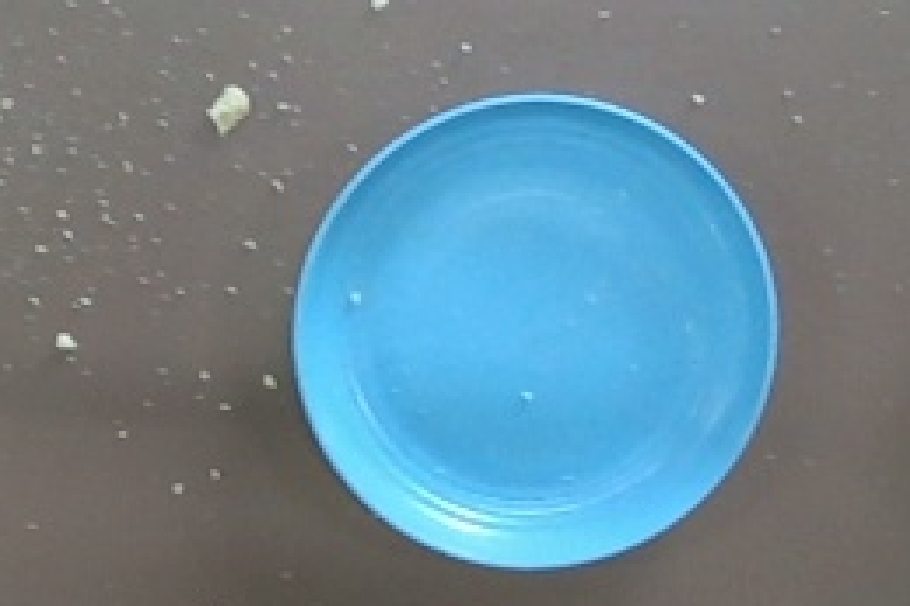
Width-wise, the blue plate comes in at one hundred ninety-seven millimetres.
